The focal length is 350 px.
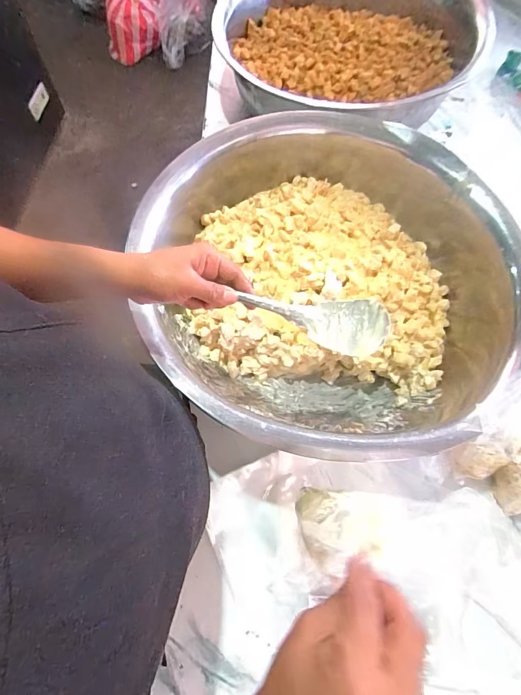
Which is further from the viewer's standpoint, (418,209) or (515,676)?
(418,209)

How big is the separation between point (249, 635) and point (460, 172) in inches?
29.76

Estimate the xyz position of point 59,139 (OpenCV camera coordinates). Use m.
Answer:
(-1.109, -1.142, 1.837)

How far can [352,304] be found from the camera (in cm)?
36.4

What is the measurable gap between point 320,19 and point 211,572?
116.5cm

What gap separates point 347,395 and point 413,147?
425 mm

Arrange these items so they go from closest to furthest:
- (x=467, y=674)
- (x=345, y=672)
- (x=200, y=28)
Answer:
(x=345, y=672) → (x=467, y=674) → (x=200, y=28)

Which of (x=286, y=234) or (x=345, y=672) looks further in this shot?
(x=286, y=234)

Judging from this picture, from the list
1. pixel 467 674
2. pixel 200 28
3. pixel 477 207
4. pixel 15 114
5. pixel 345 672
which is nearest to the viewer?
pixel 345 672

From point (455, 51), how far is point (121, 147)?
5.697ft

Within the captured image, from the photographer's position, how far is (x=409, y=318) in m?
0.550

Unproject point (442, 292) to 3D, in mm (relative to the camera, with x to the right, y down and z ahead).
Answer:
(308, -93, 610)

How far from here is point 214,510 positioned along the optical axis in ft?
1.599

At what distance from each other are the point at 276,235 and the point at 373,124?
0.254m

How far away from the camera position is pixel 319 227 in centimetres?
59.0

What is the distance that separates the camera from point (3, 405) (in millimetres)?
168

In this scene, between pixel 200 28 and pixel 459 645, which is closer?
pixel 459 645

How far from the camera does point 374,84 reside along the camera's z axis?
0.719 metres

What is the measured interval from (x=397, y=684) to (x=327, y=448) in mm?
220

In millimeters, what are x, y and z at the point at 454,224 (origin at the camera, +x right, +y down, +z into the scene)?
(376, -240, 698)

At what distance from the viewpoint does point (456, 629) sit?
484 mm

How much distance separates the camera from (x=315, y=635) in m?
0.203

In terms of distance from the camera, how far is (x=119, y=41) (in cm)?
197.8
